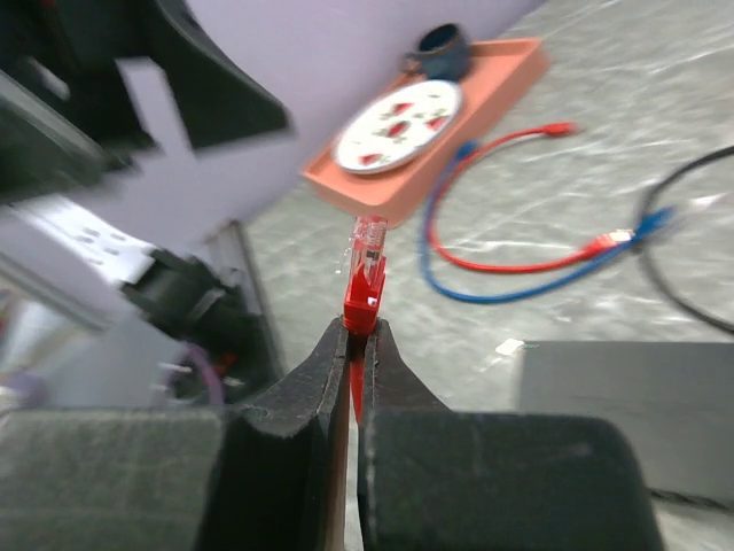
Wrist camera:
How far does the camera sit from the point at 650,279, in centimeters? approximately 36.9 centimeters
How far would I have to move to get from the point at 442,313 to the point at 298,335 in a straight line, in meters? approximately 0.183 meters
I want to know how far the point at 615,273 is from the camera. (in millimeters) approximately 388 millimeters
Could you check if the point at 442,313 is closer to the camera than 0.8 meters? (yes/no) yes
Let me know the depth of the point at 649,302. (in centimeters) approximately 35.8 centimeters
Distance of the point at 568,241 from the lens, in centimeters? approximately 43.3 centimeters
